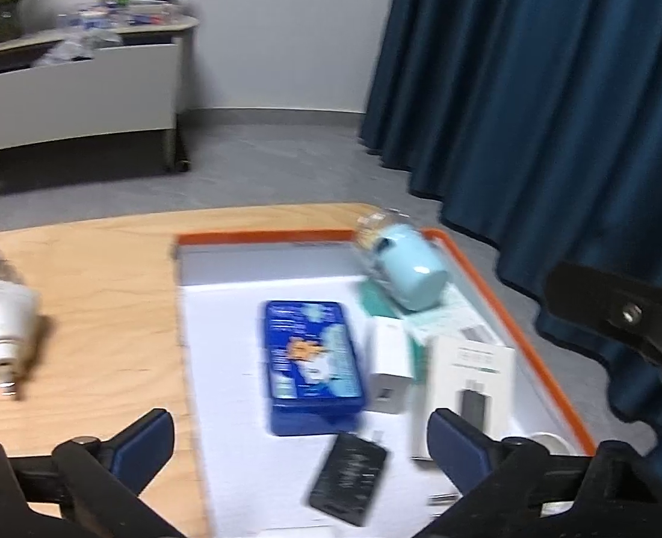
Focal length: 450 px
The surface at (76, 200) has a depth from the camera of 107.7 centimetres.
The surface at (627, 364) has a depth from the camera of 85.0 centimetres.
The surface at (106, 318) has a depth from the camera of 30.4 centimetres.
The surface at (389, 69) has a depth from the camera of 142.8 centimetres.
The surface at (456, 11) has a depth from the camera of 119.8 centimetres.
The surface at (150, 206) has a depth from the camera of 111.3 centimetres.
